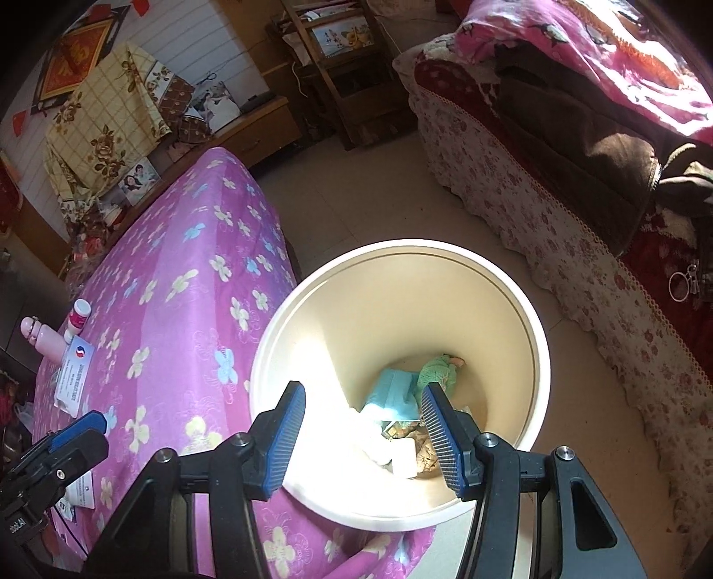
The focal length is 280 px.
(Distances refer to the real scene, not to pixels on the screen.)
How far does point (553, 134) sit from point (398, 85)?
43.96 inches

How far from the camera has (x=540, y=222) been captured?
402 millimetres

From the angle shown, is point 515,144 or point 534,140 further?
point 515,144

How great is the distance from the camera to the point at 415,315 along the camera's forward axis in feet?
1.138

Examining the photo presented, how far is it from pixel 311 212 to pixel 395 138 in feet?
1.983

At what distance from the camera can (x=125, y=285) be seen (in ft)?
1.062

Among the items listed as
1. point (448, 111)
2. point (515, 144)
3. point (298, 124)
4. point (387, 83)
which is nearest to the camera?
point (515, 144)

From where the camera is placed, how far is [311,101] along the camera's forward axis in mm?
1221

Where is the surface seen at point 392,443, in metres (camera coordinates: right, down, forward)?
(0.042, 0.170, 0.331)

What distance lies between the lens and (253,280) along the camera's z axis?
1.192 ft

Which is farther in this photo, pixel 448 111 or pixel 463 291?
pixel 448 111

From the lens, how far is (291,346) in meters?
0.291

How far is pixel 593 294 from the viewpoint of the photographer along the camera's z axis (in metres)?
0.347

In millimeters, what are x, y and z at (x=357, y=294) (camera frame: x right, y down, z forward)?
(-4, -23, 315)

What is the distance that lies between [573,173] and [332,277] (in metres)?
0.331

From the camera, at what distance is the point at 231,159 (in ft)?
1.775

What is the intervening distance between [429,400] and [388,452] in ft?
0.835
